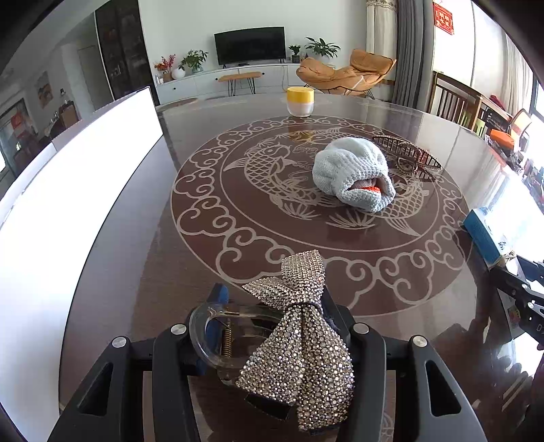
(1) the camera and the spot at pixel (242, 321) more than 240 millimetres apart?
Solution: Nope
(2) whether the spot at pixel (339, 344) is farther from the viewer than the spot at pixel (299, 220)
Solution: Nope
(3) The spot at pixel (144, 304) is how far from the camera, in mm?
Solution: 128
(4) Does the camera see the spot at pixel (238, 122) at a greater distance than the spot at pixel (411, 229)?
Solution: Yep
(5) Kindly provide the distance between the spot at pixel (411, 229) and the spot at pixel (388, 107). I need it in mm.
Solution: 433
(6) What's the range from the camera to the spot at pixel (388, 107), in mm?
Solution: 388
